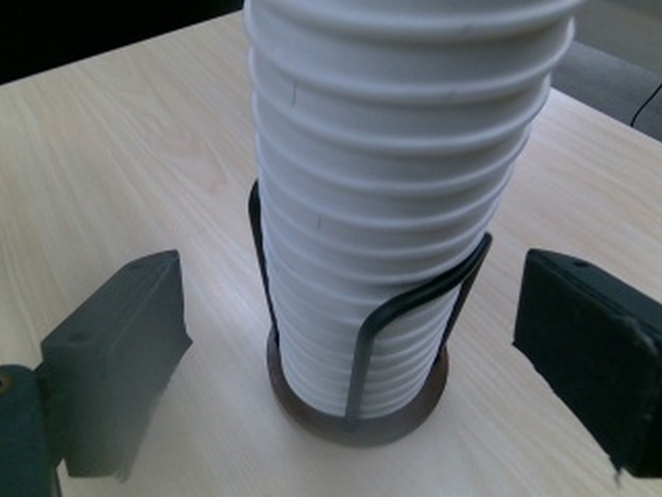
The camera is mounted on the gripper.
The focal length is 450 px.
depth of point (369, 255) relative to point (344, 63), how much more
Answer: 4.0 cm.
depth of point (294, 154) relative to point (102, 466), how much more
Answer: 6.0 cm.
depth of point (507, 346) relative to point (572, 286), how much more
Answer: 20.2 cm.
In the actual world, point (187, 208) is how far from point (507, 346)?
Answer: 25.6 cm.
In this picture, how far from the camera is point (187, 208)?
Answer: 35.9 cm.
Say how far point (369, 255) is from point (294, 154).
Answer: 3.9 cm.
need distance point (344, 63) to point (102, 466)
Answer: 9.1 cm.
